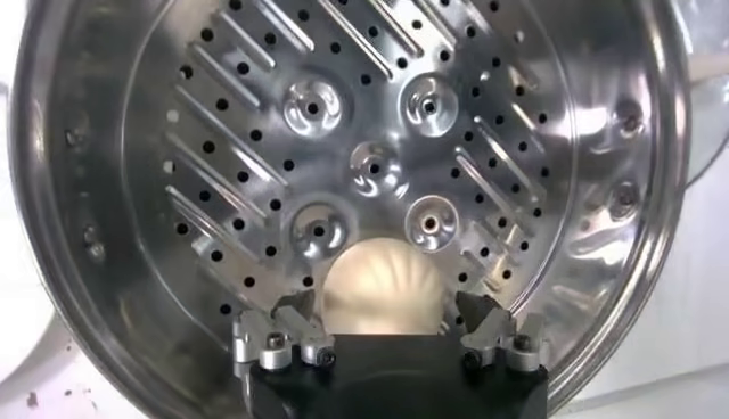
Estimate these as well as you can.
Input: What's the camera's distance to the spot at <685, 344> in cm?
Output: 51.2
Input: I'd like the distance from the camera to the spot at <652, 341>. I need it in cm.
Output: 49.8
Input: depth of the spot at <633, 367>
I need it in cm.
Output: 49.6
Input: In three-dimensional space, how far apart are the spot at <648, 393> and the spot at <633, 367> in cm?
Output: 3.2
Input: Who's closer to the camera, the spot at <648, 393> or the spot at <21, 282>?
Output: spot at <21, 282>
